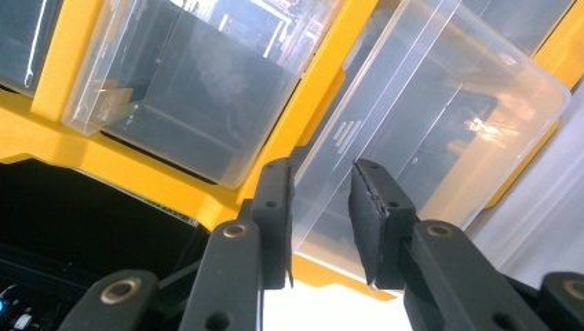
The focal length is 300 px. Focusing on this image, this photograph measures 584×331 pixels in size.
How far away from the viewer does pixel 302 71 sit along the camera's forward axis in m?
0.14

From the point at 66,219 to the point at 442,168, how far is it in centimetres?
127.2

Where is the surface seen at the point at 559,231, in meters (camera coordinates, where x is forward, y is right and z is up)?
(0.125, 0.113, -0.027)

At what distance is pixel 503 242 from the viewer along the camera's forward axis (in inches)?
5.64

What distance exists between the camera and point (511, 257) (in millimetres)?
137

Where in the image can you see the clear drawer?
(441, 117)

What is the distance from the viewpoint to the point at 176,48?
0.13m

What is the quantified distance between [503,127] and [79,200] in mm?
1262

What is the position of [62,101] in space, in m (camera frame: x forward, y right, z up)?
(0.124, -0.096, 0.027)

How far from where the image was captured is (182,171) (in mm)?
147

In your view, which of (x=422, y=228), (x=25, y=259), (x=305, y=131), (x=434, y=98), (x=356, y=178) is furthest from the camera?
(x=25, y=259)

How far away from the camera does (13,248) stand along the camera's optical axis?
1.02 meters

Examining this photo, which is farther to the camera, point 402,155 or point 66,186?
point 66,186

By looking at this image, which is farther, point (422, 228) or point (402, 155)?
point (402, 155)

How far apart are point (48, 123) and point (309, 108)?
0.363ft

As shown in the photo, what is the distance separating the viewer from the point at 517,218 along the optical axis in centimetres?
14.3

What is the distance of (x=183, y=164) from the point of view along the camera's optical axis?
5.75 inches

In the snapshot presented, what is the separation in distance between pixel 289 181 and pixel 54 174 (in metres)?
1.26
